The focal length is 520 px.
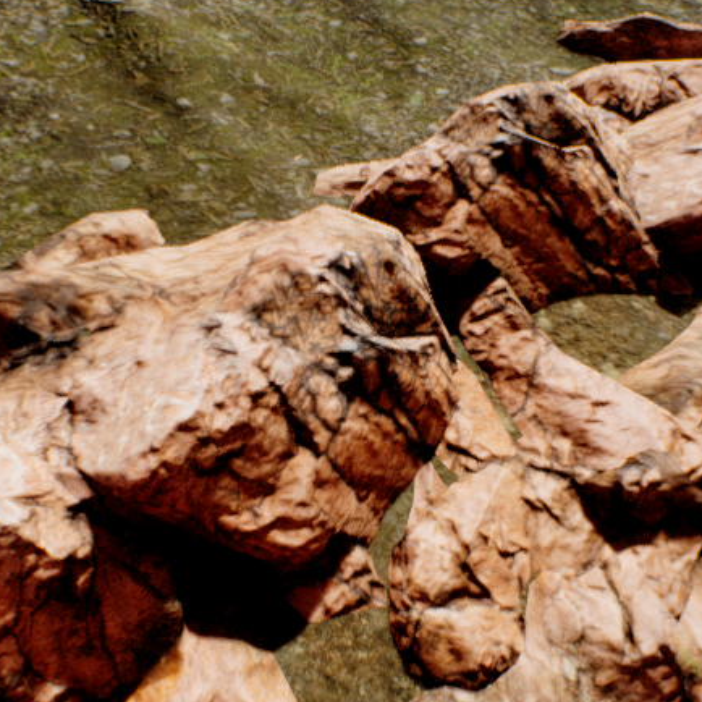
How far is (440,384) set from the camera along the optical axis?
22082 millimetres

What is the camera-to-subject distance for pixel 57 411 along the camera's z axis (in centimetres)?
1872

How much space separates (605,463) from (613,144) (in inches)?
930

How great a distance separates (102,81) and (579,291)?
31955 mm

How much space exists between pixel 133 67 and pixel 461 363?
29129mm

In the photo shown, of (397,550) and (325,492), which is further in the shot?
(397,550)

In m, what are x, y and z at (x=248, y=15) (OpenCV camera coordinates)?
(-7.94, -26.04, 43.18)

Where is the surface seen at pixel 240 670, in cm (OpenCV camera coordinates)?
(-353, 1026, 1593)

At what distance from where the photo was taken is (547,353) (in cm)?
2464

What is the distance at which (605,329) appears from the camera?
26832mm

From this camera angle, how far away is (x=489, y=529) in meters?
18.6

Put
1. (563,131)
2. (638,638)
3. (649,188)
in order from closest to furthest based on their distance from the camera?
(638,638) < (563,131) < (649,188)

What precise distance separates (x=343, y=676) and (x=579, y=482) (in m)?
11.7

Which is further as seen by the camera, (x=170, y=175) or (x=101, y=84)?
(x=101, y=84)

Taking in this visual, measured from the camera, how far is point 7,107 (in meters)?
32.2

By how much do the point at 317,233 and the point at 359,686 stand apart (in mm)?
17126

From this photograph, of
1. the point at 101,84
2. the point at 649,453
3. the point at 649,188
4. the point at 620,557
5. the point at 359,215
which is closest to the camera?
the point at 620,557

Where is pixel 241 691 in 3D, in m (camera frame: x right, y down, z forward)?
(-3.40, 10.68, 15.51)

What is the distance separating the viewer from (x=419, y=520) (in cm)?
1983

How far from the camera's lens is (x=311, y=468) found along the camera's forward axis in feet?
56.8

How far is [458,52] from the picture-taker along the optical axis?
43.4 m

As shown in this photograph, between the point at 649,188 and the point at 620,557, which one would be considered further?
the point at 649,188

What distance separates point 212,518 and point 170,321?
8.65 metres
